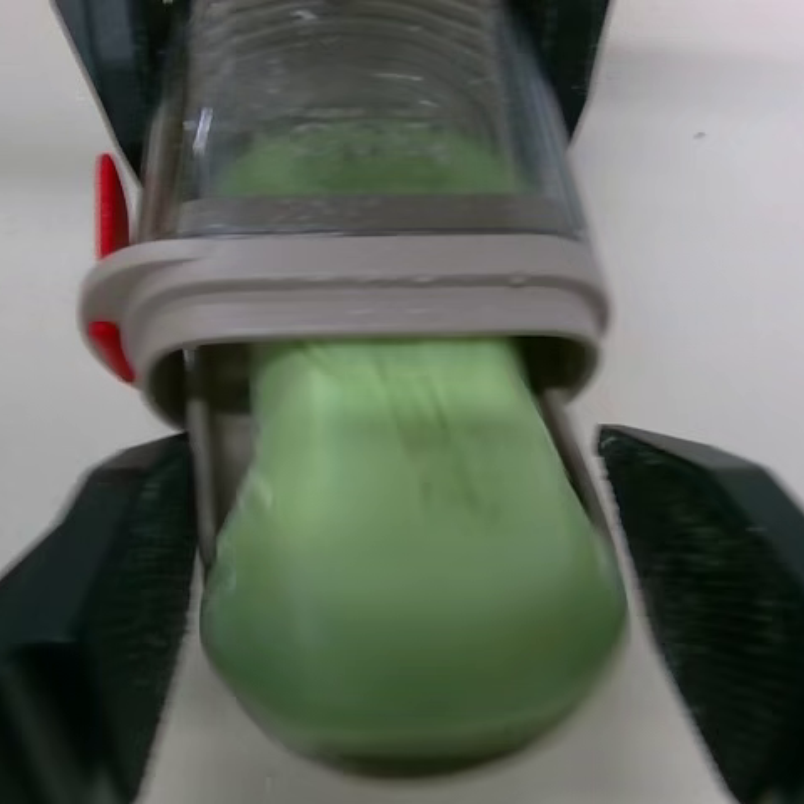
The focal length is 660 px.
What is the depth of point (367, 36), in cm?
10.0
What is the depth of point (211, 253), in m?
0.082
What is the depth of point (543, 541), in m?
0.076
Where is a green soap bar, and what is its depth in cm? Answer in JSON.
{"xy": [412, 603], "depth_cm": 7.1}
